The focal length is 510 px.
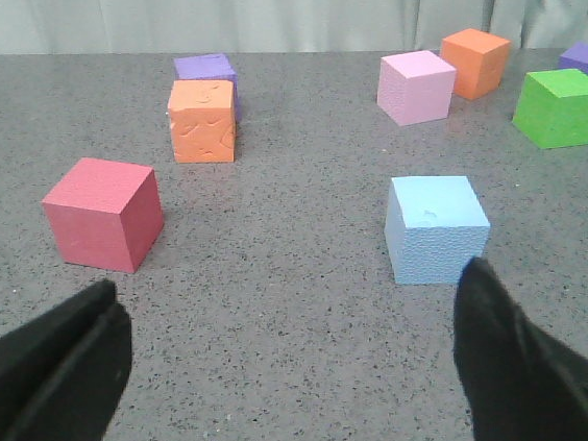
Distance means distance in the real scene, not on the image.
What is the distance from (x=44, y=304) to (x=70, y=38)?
49.1 cm

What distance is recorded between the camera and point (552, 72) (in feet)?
1.78

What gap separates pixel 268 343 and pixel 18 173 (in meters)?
0.32

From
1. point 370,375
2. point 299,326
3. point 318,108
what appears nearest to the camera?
point 370,375

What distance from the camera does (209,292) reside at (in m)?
0.39

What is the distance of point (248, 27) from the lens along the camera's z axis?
0.73m

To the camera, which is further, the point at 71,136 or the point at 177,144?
the point at 71,136

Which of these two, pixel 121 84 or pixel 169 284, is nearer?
pixel 169 284

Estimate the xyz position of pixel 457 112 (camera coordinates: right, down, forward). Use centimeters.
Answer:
(19.5, -12.9, 60.5)

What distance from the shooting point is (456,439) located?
11.80 inches

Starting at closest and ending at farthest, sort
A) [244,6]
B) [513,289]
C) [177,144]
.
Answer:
[513,289]
[177,144]
[244,6]

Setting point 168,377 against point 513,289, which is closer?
point 168,377

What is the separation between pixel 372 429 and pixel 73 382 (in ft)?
0.84

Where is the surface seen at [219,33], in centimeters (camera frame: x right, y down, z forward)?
(-10.7, -26.7, 73.2)

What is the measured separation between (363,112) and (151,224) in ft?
0.99

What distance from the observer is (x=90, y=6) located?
70.2 centimetres

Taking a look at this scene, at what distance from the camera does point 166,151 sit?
0.54 meters

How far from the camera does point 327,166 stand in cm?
51.6

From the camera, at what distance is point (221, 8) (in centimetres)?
71.0

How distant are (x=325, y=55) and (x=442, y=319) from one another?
0.48m

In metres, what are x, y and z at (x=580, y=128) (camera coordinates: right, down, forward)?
(0.301, -0.096, 0.533)

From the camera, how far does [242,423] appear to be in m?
0.31

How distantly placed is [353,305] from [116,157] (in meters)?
0.30
